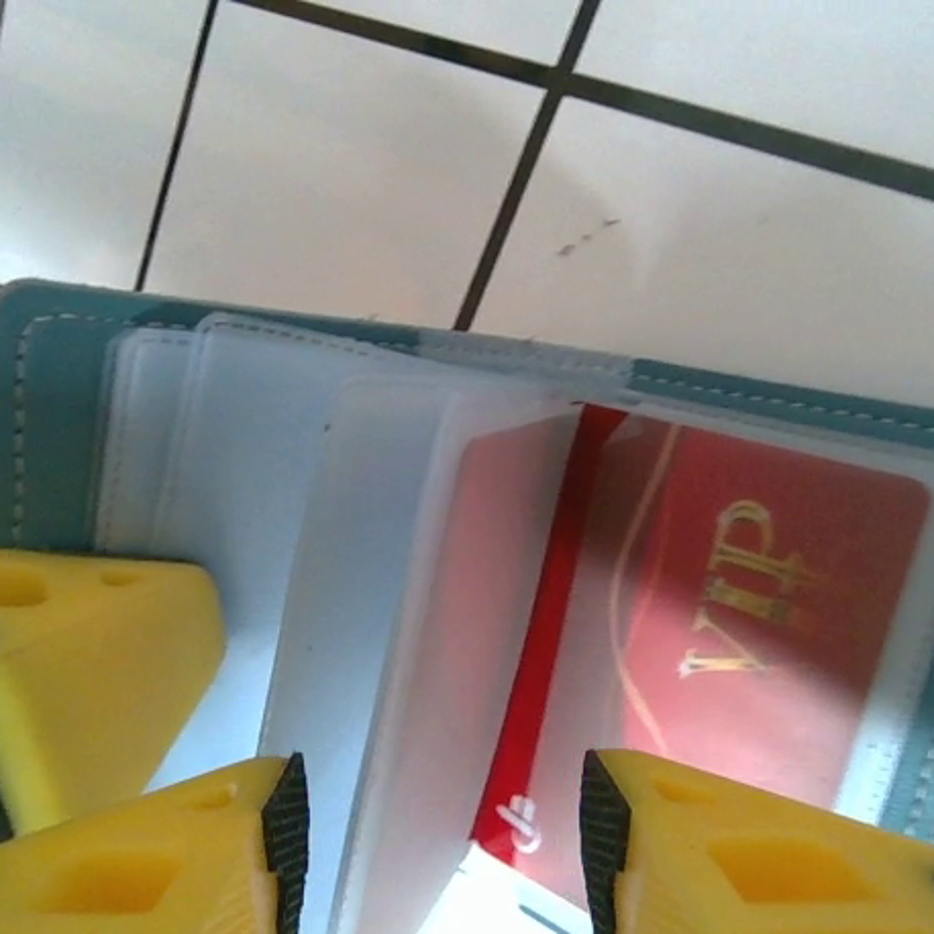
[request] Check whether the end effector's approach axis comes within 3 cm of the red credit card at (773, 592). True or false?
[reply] False.
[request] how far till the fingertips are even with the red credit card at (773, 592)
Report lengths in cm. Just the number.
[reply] 3.6
